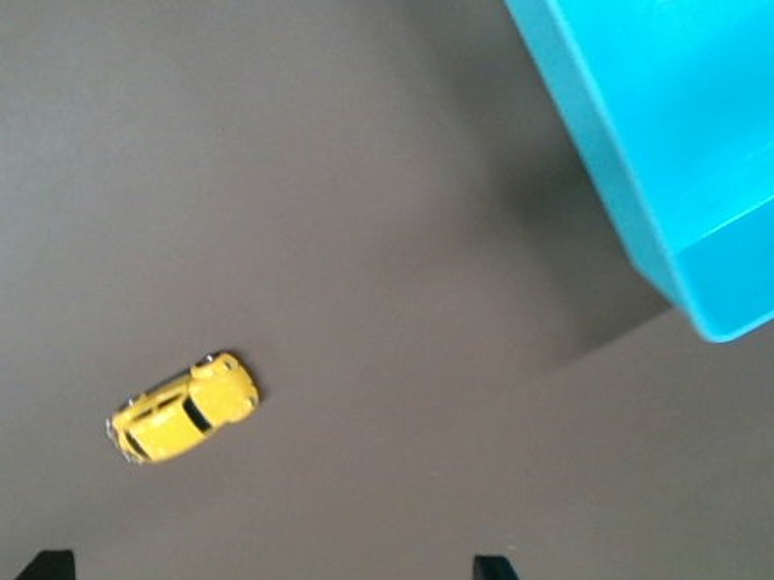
Horizontally, is the turquoise bin at (703, 34) to the left or right of the gripper in the frame?
[A] left
[B] right
B

Is the yellow beetle car situated farther than 80 cm from the tips of the gripper's fingers, straight-line?
[A] Yes
[B] No
B

with the yellow beetle car as reference, is the turquoise bin at (703, 34) up or down in the image
[A] down
[B] up
B

